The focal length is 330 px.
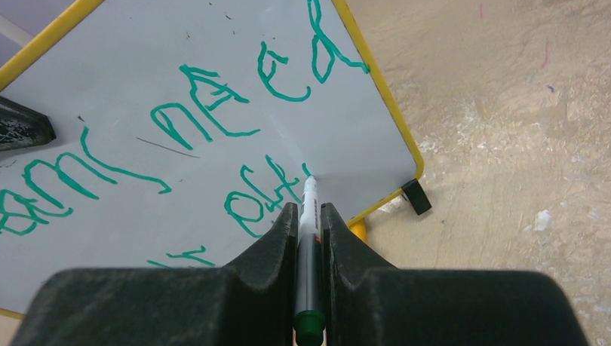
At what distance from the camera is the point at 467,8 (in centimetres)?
30.8

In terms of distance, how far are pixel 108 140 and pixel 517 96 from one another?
0.957 ft

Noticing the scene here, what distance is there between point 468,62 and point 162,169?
267mm

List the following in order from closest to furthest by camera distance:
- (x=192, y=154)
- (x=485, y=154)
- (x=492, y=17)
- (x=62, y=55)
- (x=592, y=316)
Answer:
(x=592, y=316)
(x=62, y=55)
(x=192, y=154)
(x=485, y=154)
(x=492, y=17)

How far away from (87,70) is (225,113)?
6.4cm

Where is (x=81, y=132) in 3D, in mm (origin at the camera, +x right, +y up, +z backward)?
(-111, 20, -164)

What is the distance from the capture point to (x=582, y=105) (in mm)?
238

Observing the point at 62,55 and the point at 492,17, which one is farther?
the point at 492,17

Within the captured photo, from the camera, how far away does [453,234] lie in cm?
24.3

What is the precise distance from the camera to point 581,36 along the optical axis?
256mm

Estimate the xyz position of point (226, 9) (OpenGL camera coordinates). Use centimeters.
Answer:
(-3.6, 7.4, -14.9)

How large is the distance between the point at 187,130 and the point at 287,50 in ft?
0.22

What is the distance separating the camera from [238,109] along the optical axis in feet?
0.59

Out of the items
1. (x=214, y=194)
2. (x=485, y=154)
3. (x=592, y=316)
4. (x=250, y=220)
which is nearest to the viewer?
(x=592, y=316)

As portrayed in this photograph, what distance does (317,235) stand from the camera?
4.74 inches

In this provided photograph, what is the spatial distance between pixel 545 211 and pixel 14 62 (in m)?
0.31

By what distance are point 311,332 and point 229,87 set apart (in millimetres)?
129

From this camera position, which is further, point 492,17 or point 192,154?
point 492,17

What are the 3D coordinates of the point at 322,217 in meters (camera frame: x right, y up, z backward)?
(0.007, -0.018, -0.131)

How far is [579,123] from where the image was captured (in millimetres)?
235

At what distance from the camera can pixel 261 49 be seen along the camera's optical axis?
0.535ft

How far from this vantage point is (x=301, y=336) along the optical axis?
0.267ft

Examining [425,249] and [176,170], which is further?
[425,249]
